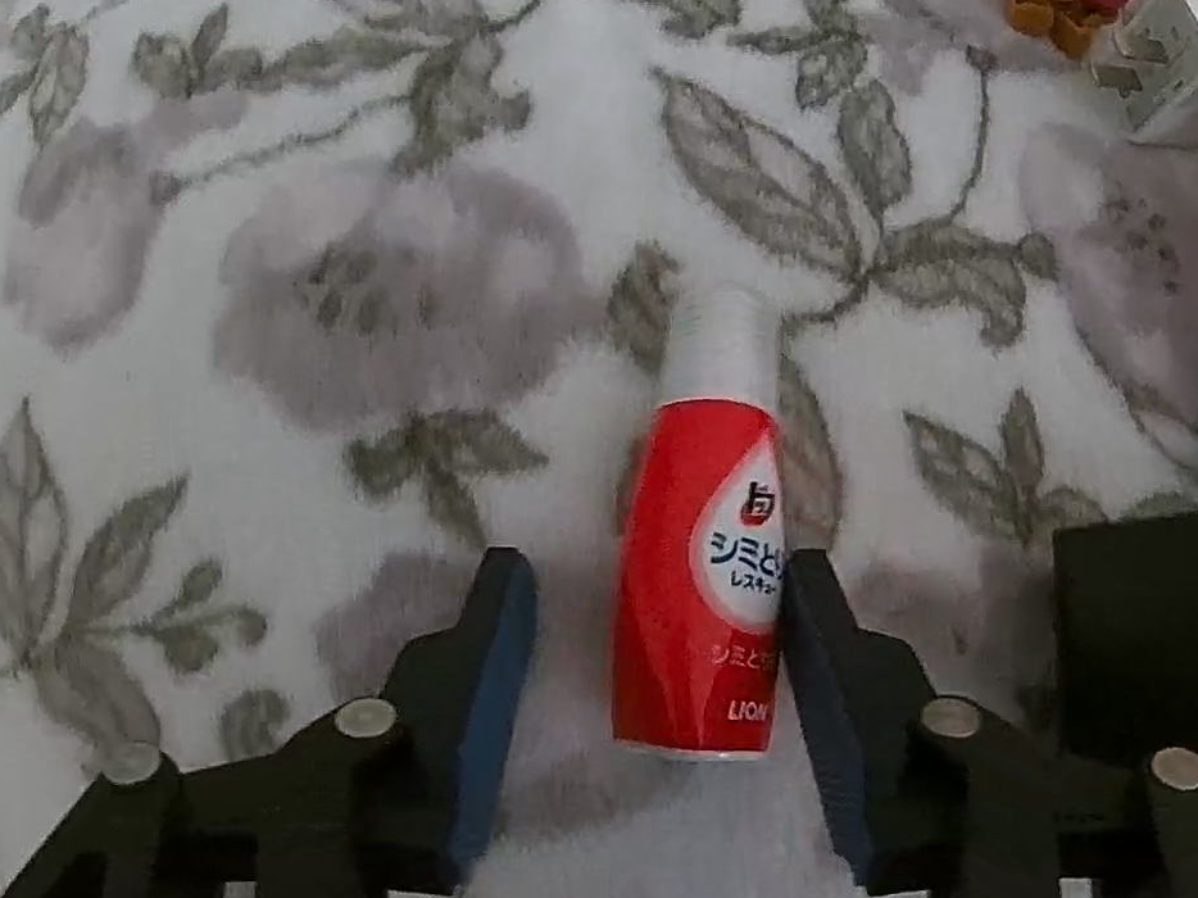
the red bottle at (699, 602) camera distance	10.6 cm
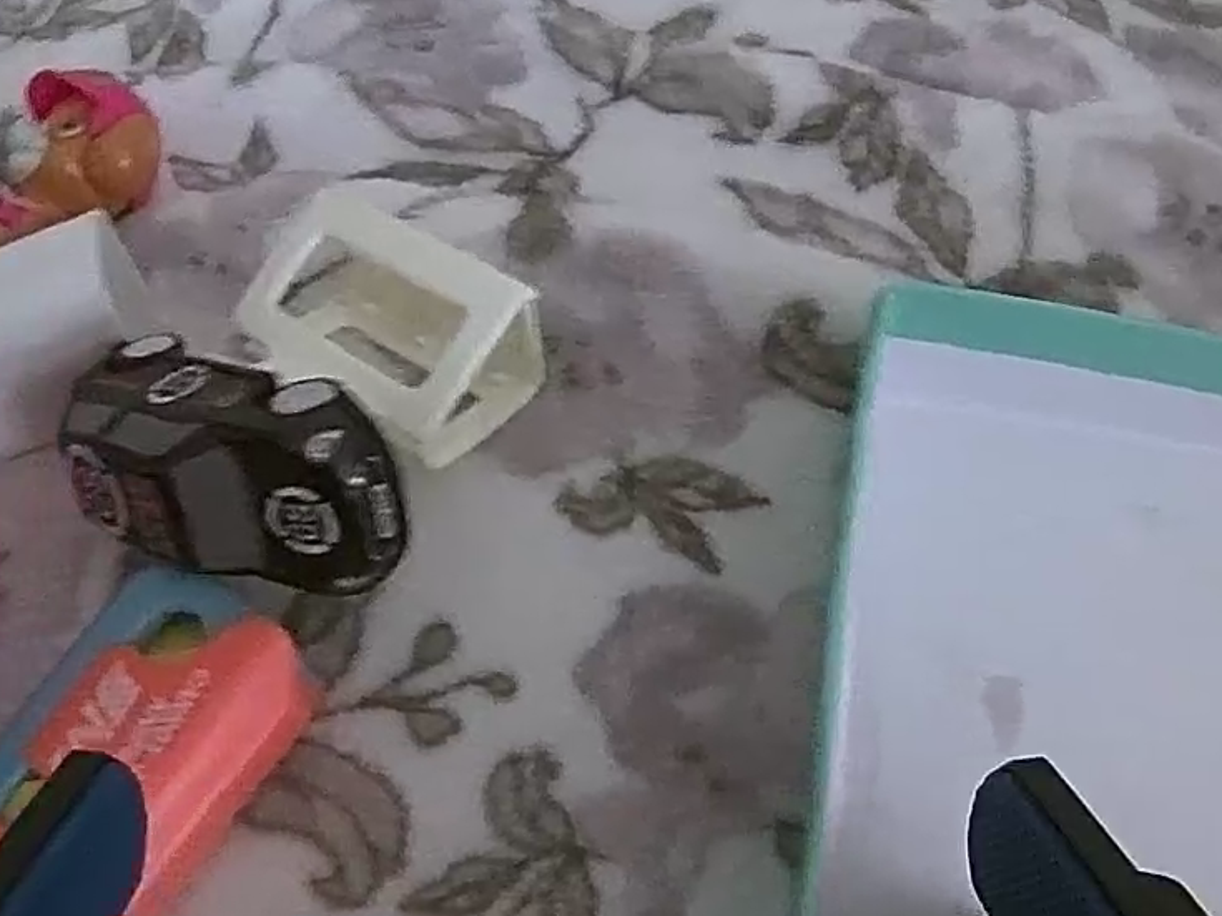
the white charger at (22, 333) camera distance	17.2 cm
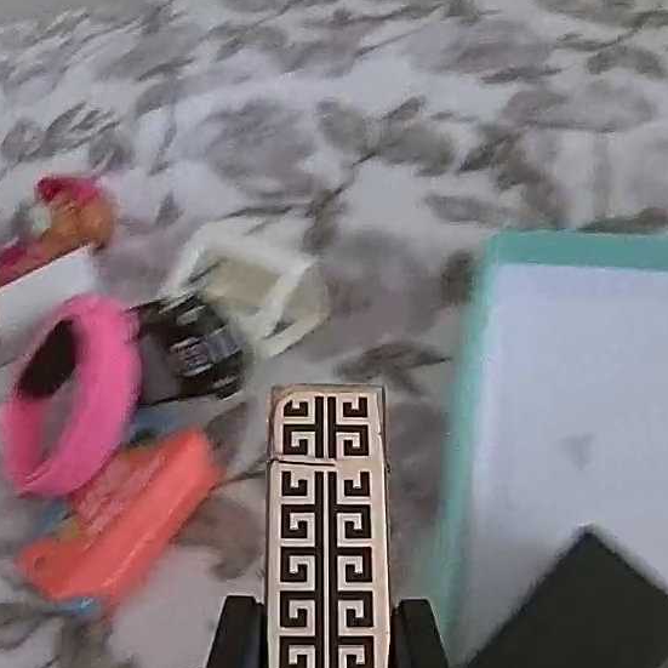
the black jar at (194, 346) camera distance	22.3 cm
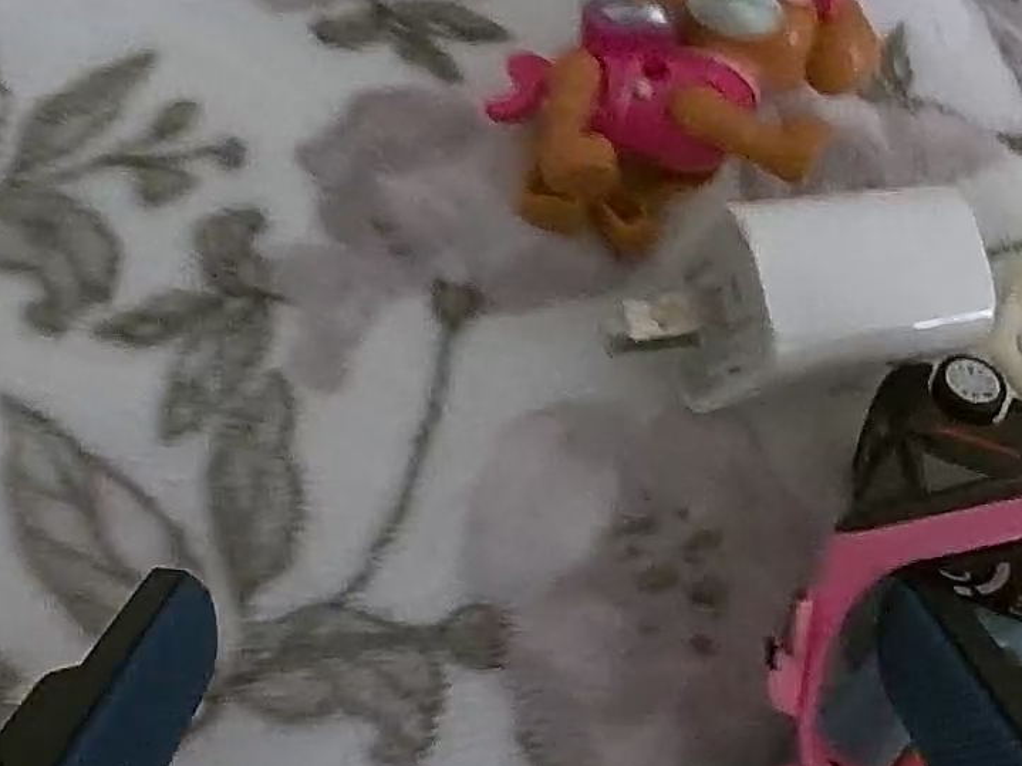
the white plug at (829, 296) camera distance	11.9 cm
